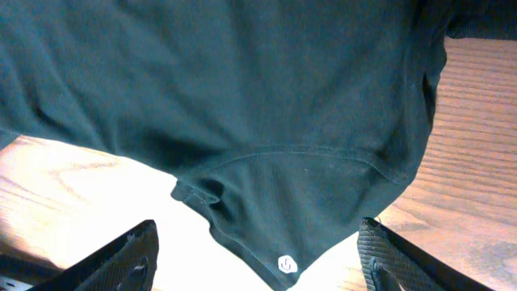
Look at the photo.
Teleop check: in the wrist view, should I jog up or down to line up with the black t-shirt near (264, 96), and how far?
=> 2.2 centimeters up
Determine the left-right offset of the white label from the fingertips.
=> 3.1 centimeters to the right
gripper cam: up or down to line up with the white label?
=> Down
